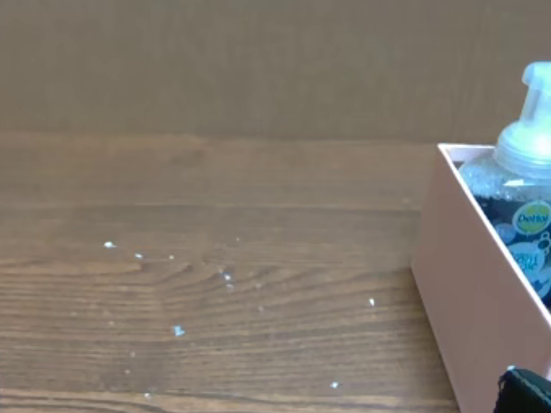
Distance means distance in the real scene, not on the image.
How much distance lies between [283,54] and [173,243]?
259 millimetres

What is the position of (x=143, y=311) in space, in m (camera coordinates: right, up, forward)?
(-0.090, -0.071, 0.353)

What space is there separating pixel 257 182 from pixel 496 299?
29.1 cm

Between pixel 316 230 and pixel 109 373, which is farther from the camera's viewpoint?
pixel 316 230

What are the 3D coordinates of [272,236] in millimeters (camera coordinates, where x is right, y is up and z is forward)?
(-4, -25, 441)

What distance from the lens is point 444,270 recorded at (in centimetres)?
34.2

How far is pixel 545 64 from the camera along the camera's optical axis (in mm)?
309

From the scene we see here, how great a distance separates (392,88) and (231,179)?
216 mm

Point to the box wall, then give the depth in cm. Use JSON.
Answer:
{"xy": [499, 282], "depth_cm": 26.5}

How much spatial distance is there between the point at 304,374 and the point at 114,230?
209 millimetres

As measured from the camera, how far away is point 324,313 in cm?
36.4

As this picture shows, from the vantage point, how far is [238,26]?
0.554 meters

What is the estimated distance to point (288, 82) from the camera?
0.588 meters

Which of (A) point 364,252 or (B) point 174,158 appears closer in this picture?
(A) point 364,252

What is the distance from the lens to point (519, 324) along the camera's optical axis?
0.243m

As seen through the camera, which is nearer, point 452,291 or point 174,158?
point 452,291

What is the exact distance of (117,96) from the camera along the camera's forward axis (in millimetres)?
588

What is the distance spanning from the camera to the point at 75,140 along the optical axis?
58.7 centimetres
